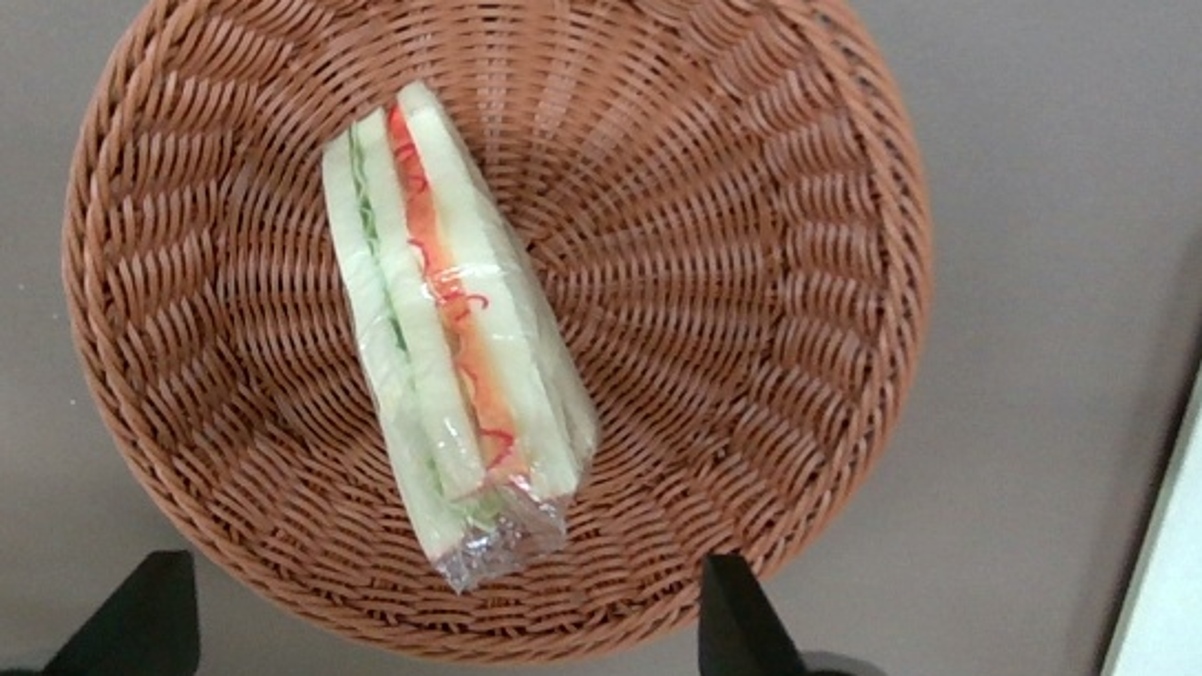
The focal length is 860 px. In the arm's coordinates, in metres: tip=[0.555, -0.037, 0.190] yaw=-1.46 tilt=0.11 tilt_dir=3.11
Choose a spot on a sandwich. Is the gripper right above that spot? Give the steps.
Sandwich: at (451, 350)
Spot straight below the gripper: (476, 409)
Gap right in the image ≈ -0.008 m
Gap up in the image ≈ 0.012 m
Image right, in the arm's axes = (cos(yaw), sin(yaw)) = (cos(-1.46), sin(-1.46)) = (0.111, -0.994)
Image up, in the arm's axes = (-sin(yaw), cos(yaw)) = (0.994, 0.111)
Move = gap right × image right + gap up × image up = -0.008 × (0.111, -0.994) + 0.012 × (0.994, 0.111) = (0.011, 0.009) m
Goal = tip + move = (0.555, -0.037) + (0.011, 0.009) = (0.566, -0.028) m
Length of the move = √(0.011² + 0.009²) = 0.014 m
Lined up (within 0.02 m)? 0.014 < 0.02, so yes
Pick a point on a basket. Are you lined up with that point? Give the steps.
Basket: at (734, 193)
Spot straight below the gripper: (476, 409)
Gap right in the image ≈ 0.090 m
Gap up in the image ≈ 0.043 m
Image right, in the arm's axes = (cos(yaw), sin(yaw)) = (cos(-1.46), sin(-1.46)) = (0.111, -0.994)
Image up, in the arm's axes = (-sin(yaw), cos(yaw)) = (0.994, 0.111)
Move = gap right × image right + gap up × image up = 0.090 × (0.111, -0.994) + 0.043 × (0.994, 0.111) = (0.053, -0.085) m
Goal = tip + move = (0.555, -0.037) + (0.053, -0.085) = (0.608, -0.122) m
Length of the move = √(0.053² + (-0.085)²) = 0.100 m
Lined up (within 0.02 m)? 0.100 ≥ 0.02, so no
